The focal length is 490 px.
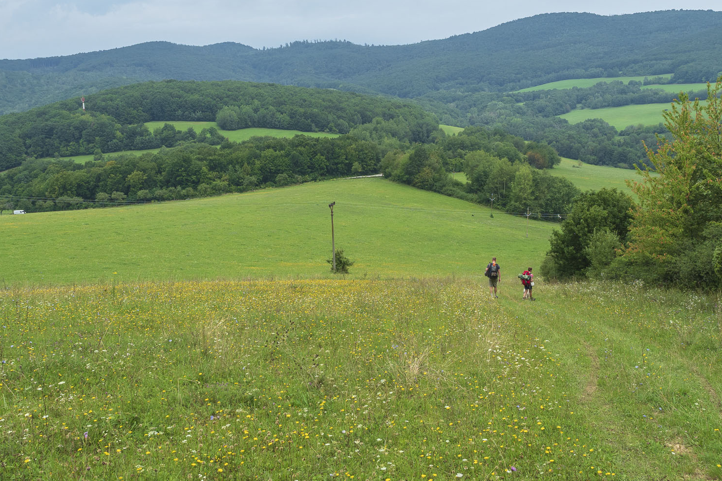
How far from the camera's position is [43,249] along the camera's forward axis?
54.8 metres

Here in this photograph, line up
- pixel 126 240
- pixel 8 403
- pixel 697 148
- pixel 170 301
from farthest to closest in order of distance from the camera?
pixel 126 240, pixel 697 148, pixel 170 301, pixel 8 403

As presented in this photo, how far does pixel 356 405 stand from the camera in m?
8.25

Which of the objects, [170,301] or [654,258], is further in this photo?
[654,258]

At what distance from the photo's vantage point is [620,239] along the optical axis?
3671 centimetres

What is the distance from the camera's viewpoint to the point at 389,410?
8.13 m

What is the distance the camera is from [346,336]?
39.5ft

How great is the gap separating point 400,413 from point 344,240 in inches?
2317

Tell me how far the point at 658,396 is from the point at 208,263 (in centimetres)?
4841

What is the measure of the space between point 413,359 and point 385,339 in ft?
6.15

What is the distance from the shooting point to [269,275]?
129ft

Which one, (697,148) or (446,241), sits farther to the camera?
(446,241)

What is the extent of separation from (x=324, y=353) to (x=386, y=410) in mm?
2872

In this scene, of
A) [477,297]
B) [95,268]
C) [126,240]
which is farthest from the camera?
[126,240]

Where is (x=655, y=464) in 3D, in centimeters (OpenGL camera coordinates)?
(398, -302, -664)

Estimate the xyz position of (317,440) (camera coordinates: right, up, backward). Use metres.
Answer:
(-0.61, -2.86, -7.05)

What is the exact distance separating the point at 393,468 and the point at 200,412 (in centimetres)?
334

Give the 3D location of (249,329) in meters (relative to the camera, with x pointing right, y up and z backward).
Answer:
(-2.73, -2.20, -12.10)

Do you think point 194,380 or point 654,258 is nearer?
point 194,380

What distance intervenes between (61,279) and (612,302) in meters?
42.8

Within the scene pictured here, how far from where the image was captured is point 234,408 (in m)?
8.08

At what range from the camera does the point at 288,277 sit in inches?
1413

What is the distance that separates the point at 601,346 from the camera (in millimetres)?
12192
